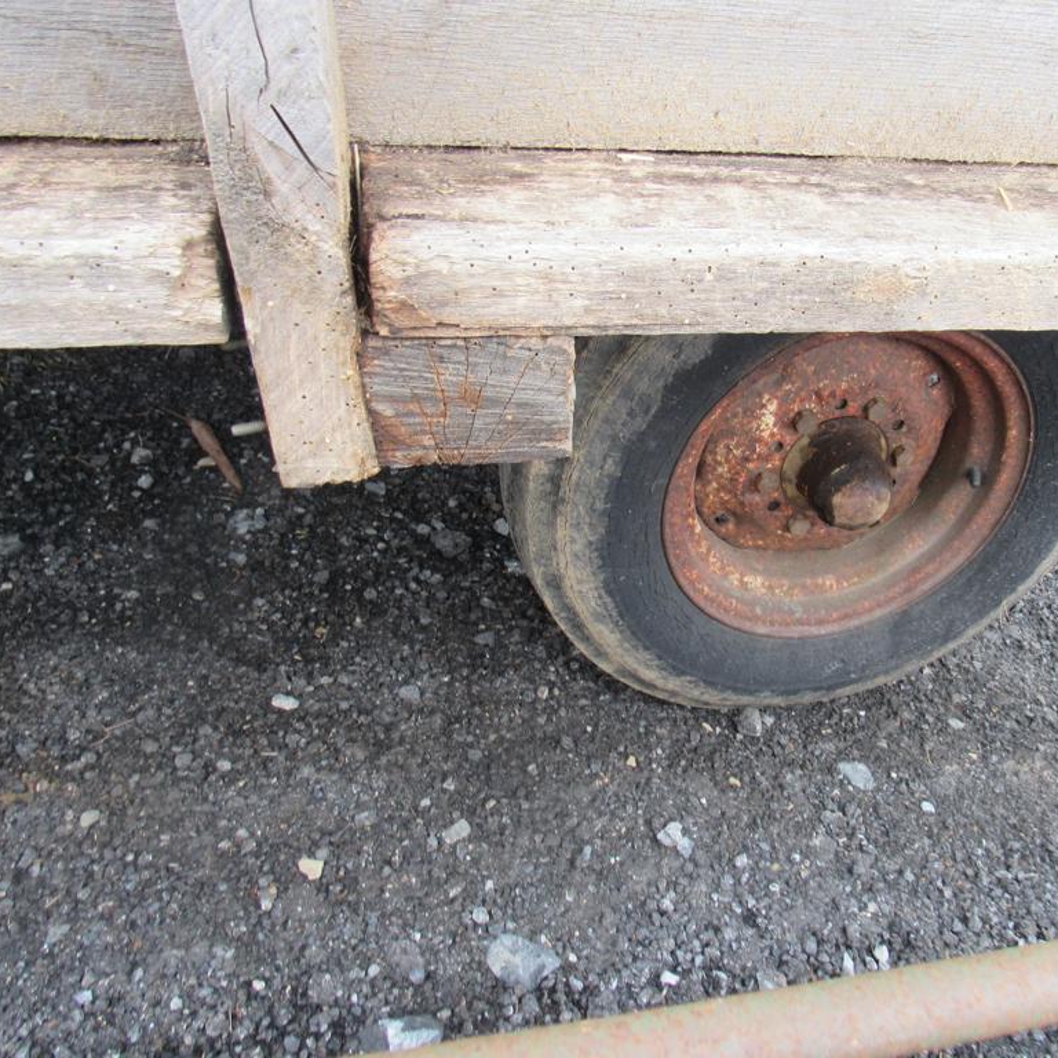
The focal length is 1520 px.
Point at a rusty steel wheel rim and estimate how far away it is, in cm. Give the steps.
Pixel: (846, 478)
Opposite edges: (674, 575), (1020, 383)
Span in pixels = sqrt((1020 - 674)^2 + (575 - 383)^2) = 396 px
True span: about 39.5 cm
Depth = focal length * true span / span in pixels = 1520 * 39.5 / 396 = 151.6 cm
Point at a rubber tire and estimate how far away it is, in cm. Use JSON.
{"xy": [717, 659], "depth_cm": 154.5}
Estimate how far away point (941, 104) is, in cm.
120.9
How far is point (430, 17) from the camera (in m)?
1.087
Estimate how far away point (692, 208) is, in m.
1.128
